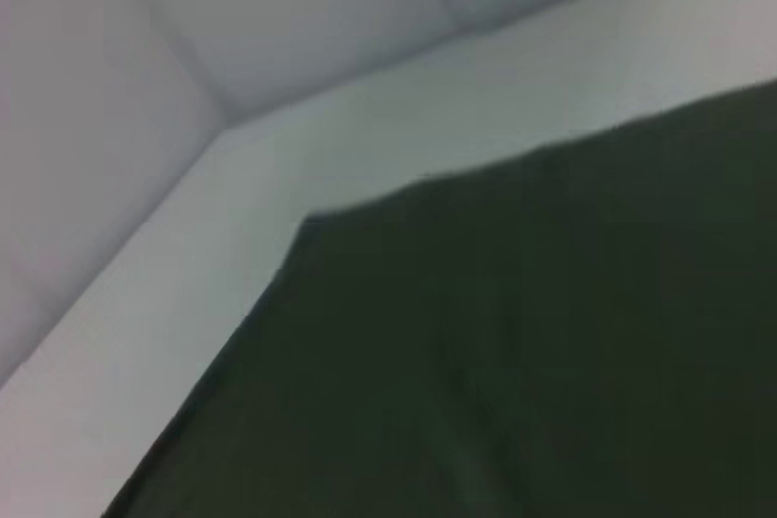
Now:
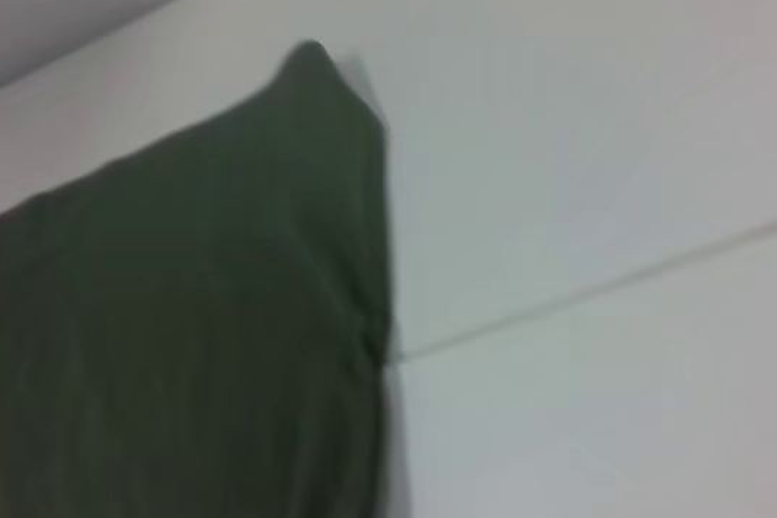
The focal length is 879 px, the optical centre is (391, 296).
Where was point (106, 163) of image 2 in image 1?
[625, 122]
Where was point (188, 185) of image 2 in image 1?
[741, 158]
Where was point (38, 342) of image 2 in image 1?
[568, 303]
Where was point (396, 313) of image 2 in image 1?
out of view
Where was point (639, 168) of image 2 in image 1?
out of view
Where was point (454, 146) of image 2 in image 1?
out of view
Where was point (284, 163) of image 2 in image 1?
out of view
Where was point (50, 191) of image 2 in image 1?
[558, 144]
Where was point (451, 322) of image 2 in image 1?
out of view
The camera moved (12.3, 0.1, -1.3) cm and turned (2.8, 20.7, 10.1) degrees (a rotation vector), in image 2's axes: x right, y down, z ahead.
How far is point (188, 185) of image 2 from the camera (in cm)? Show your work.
Same point in image 1: (741, 158)
Lens distortion: small
Without the rotation = (741, 158) rotated by (-2.8, -20.7, -10.1) degrees = (384, 182)
Disparity in x = 384 - 188 = 196 px
Pixels from centre = 384 - 391 = -7 px
Depth = (focal length · move right - pixels from centre · move ahead) / disparity = (879 · 12.3 - (-7) · (-1.3)) / 196 = (10811.7 - 9.1) / 196 = 10802.6 / 196 = 55.1 cm
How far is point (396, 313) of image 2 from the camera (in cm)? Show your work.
Same point in image 1: out of view, so can't triangulate
Depth by eye ≈ 38.9 cm
